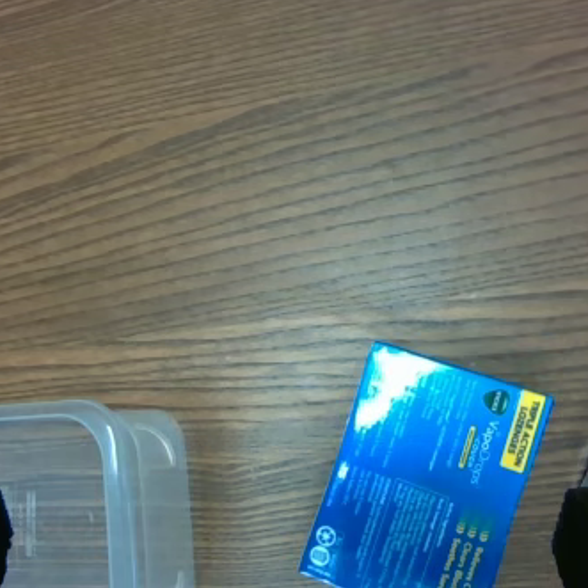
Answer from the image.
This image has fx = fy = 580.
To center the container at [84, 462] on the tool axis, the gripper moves 106 millimetres to the left and 139 millimetres down.
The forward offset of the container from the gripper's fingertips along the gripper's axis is 182 millimetres.
